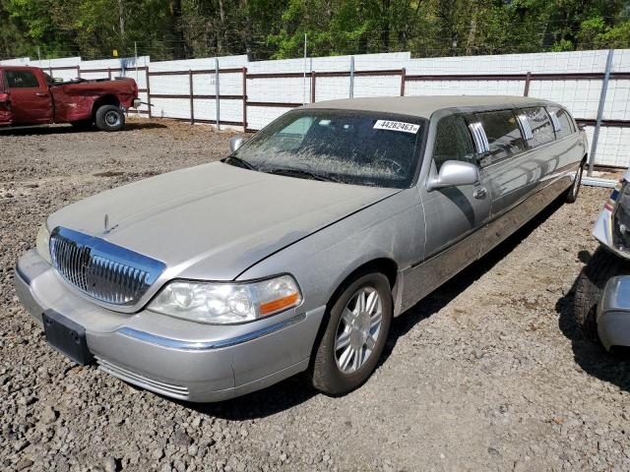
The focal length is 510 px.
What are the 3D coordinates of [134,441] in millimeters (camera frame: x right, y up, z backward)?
(-873, -992, -2453)

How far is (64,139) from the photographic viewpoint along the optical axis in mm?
13555

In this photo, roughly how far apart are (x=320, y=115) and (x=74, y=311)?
227 cm

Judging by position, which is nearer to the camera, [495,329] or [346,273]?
[346,273]

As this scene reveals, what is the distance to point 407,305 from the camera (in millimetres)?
3191

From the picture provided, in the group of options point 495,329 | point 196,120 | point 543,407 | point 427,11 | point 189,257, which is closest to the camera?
point 189,257

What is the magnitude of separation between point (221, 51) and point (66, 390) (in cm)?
3522

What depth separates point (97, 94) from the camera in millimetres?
14797

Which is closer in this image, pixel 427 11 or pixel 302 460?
pixel 302 460

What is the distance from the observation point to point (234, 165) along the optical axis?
3.81 meters

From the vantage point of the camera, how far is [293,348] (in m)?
2.36

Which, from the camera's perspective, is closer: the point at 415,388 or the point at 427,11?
the point at 415,388

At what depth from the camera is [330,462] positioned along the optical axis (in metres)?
2.36

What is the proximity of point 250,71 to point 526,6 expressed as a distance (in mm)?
20218

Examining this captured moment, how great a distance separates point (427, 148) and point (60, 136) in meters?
13.6

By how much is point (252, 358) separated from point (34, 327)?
6.74 ft

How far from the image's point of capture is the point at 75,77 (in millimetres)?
25406

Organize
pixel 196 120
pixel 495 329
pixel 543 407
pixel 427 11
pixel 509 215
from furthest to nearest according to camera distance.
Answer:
pixel 427 11
pixel 196 120
pixel 509 215
pixel 495 329
pixel 543 407

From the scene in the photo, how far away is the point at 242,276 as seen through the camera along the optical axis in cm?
221

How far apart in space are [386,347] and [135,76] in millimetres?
20314

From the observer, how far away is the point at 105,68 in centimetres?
2286

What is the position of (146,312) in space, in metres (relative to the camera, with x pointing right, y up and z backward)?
(-0.76, -0.34, -2.28)

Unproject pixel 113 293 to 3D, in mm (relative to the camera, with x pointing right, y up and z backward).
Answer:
(-944, -270, -2379)
